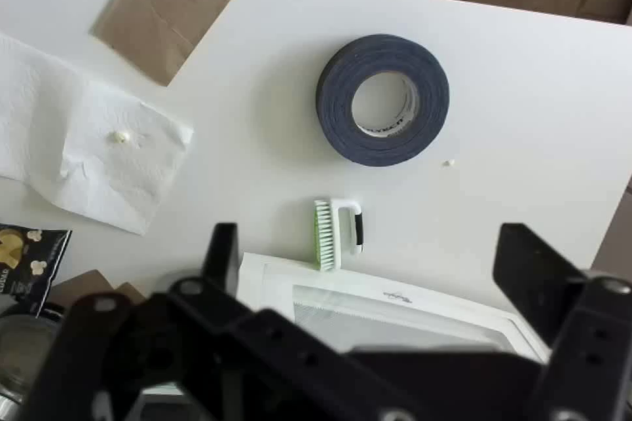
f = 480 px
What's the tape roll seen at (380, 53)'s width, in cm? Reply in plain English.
The width across the tape roll seen at (380, 53) works out to 15.8 cm.
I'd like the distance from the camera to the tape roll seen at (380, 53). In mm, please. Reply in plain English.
The tape roll seen at (380, 53) sits 555 mm from the camera.
